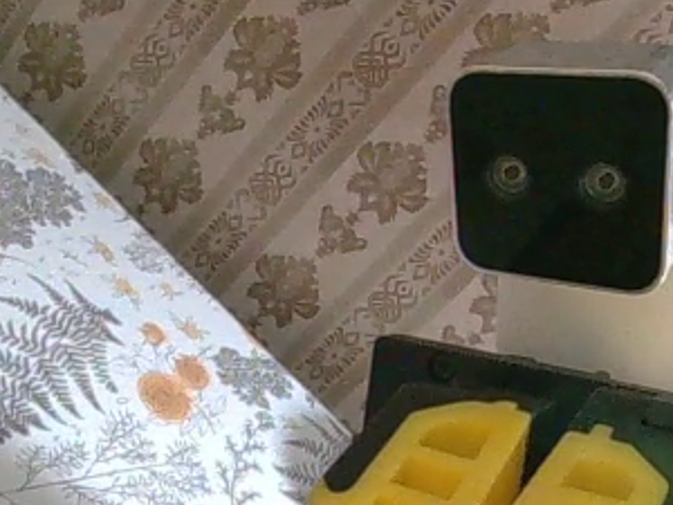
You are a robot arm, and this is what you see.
The z-distance from the camera to the spot at column 615, row 75 is 149 millimetres.
The z-distance from the camera to the spot at column 559, row 32 is 637 millimetres.
The z-distance from the camera to the spot at column 481, row 369 is 174 millimetres.
The z-distance from the camera to the spot at column 111, row 68 is 753 millimetres.
The z-distance from the camera to the spot at column 535, row 194 is 164 millimetres.
